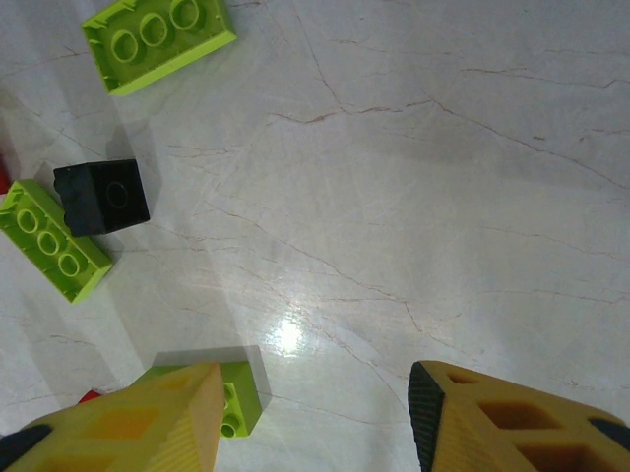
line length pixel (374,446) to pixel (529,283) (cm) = 11
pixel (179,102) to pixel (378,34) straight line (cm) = 9
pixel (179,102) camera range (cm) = 18
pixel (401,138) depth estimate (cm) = 16
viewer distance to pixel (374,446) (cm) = 20
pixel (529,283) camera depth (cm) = 16
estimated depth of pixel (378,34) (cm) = 15
